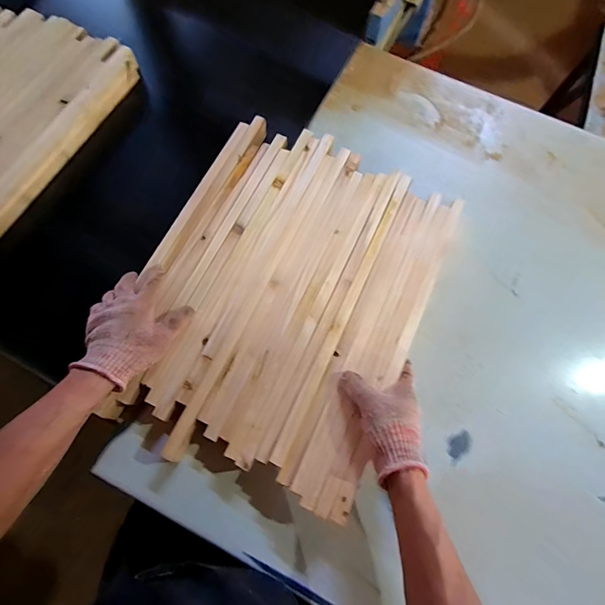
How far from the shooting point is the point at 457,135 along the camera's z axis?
672 millimetres

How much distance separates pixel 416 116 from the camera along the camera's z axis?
681 millimetres

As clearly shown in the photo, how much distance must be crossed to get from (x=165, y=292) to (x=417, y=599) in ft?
1.552

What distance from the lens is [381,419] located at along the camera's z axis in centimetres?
41.4

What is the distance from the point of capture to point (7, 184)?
1.928ft

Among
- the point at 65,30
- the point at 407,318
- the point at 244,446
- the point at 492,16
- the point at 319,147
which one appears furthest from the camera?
the point at 492,16

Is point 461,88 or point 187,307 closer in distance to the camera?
point 187,307

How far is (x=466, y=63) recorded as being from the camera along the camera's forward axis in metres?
2.038

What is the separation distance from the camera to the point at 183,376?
48.6 cm

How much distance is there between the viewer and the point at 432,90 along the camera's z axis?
709mm

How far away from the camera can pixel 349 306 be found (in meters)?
0.516

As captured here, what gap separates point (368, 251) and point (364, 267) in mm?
29

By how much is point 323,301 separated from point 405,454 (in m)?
0.226

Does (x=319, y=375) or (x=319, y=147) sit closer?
(x=319, y=375)

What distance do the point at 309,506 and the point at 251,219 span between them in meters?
0.408

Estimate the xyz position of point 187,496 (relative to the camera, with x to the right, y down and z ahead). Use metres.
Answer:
(-0.154, 0.260, 0.479)

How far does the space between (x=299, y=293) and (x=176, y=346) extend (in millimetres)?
188

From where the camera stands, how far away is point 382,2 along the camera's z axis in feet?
2.324

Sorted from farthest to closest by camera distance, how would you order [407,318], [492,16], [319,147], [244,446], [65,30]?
1. [492,16]
2. [65,30]
3. [319,147]
4. [407,318]
5. [244,446]

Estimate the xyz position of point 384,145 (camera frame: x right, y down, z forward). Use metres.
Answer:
(0.149, -0.285, 0.645)

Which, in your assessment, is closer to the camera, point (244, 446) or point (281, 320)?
point (244, 446)

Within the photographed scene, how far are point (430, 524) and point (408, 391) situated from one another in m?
0.147

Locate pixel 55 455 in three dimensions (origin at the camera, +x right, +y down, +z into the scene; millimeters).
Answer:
(-276, 171, 398)
